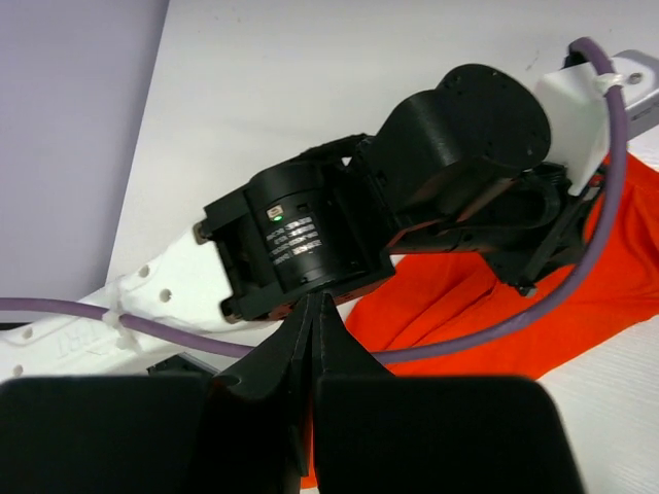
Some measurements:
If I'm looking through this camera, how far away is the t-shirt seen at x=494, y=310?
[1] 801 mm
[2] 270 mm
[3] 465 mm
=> 3
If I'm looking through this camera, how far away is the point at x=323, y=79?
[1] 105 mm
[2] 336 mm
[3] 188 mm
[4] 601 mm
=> 4
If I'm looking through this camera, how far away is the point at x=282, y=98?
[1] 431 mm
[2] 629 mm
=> 2
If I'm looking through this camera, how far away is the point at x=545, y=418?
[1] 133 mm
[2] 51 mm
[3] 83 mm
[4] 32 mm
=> 4
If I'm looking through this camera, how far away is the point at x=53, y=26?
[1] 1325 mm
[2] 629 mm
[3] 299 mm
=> 2
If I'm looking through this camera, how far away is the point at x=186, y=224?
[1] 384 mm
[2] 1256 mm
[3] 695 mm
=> 3
